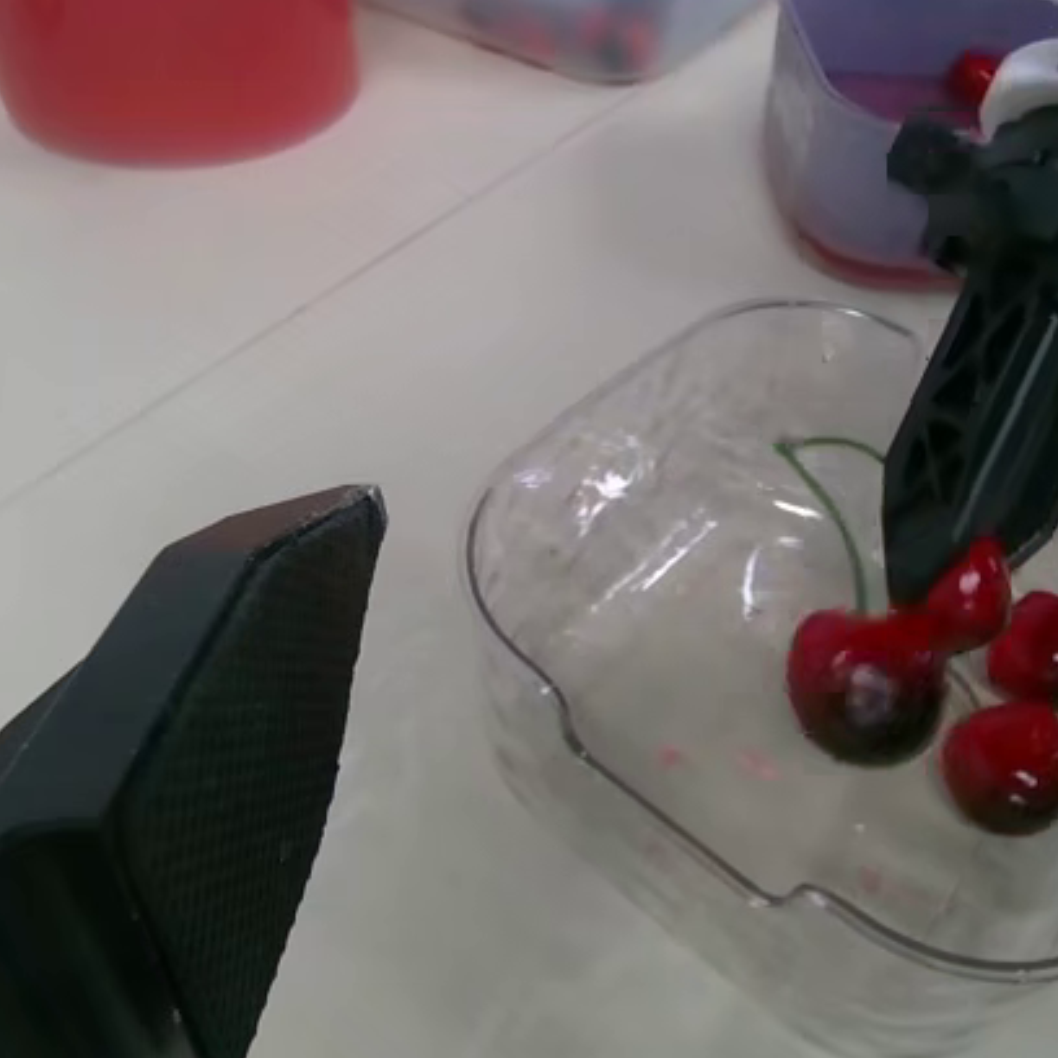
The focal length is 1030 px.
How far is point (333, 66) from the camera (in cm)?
47.0
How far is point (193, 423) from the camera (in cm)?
33.3
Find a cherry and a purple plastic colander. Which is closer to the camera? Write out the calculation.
Cherry: pixel (1010, 755), depth ≈ 23.5 cm
Purple plastic colander: pixel (825, 143), depth ≈ 38.3 cm
Compare the depths: 23.5 < 38.3
Closer to the camera: cherry
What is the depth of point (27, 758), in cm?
5.8
